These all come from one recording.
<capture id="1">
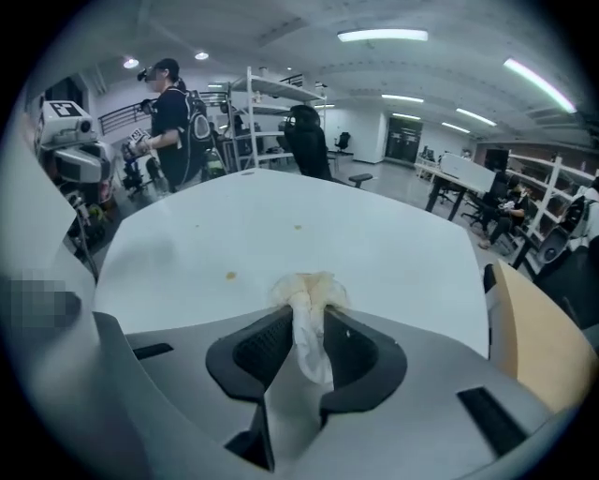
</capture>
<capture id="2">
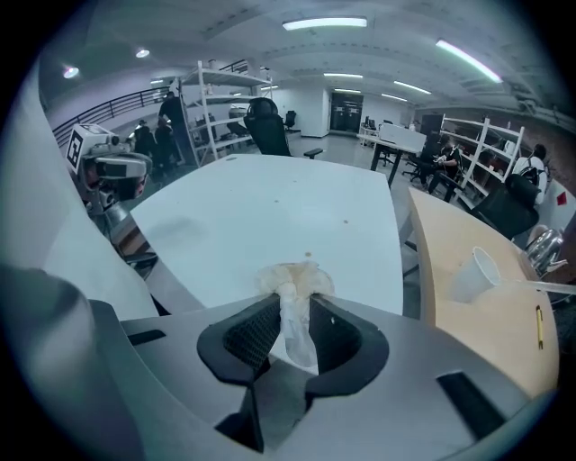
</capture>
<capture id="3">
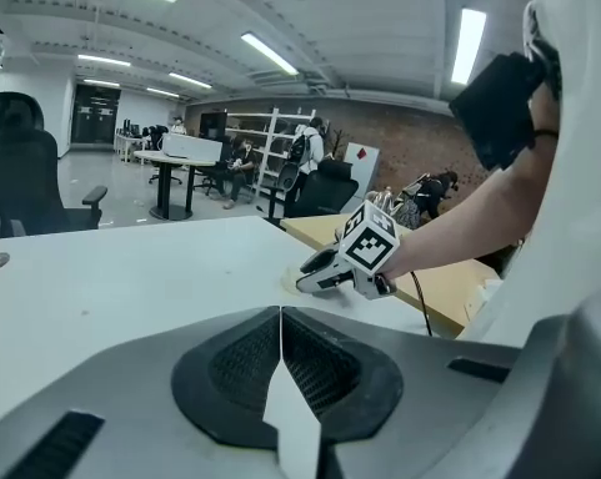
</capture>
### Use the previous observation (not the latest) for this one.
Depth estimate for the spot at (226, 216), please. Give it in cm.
26.9 centimeters.

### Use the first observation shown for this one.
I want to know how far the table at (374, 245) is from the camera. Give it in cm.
18.1 centimeters.

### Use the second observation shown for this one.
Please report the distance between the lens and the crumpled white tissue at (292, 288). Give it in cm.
10.5 centimeters.

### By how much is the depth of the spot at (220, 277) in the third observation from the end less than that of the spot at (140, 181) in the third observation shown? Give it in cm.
260.9 centimeters.

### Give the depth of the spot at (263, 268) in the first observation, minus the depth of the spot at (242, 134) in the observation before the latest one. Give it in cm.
-242.1 centimeters.

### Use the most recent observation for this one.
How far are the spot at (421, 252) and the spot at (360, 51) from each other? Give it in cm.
333.9 centimeters.

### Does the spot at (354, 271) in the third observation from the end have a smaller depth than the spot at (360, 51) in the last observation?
Yes.

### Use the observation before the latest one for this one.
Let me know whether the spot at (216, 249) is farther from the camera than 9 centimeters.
Yes.

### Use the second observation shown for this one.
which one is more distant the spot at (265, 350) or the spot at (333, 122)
The spot at (333, 122).

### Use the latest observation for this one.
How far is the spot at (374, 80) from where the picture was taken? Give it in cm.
267.5 centimeters.

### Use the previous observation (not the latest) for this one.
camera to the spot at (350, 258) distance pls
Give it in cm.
19.1 centimeters.

